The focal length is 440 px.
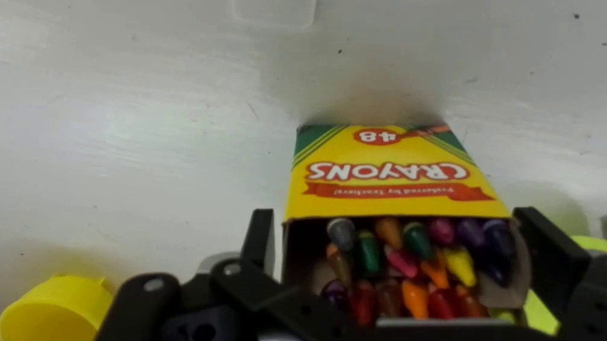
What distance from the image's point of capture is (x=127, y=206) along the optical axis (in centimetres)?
24.2

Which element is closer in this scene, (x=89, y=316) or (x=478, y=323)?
(x=478, y=323)

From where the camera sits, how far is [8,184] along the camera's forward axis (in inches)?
9.43

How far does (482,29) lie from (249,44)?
10.1cm

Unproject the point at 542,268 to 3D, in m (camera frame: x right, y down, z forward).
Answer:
(0.075, 0.031, 0.137)

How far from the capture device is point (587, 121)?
203 millimetres

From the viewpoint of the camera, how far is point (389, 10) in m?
0.19

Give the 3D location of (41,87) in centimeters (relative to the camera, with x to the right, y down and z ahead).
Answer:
(-12.5, -4.0, 21.3)

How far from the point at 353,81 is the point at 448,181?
68 mm

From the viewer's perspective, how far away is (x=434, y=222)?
5.67 inches

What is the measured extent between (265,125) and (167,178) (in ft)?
0.20

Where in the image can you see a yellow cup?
(53,324)

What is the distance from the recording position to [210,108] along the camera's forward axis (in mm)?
212

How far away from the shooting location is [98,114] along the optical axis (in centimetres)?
21.7

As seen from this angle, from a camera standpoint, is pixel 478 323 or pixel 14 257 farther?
pixel 14 257

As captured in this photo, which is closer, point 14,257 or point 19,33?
point 19,33

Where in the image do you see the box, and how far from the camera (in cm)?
[390,187], 15.7 cm

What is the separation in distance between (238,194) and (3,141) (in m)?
0.12

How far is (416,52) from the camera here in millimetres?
193
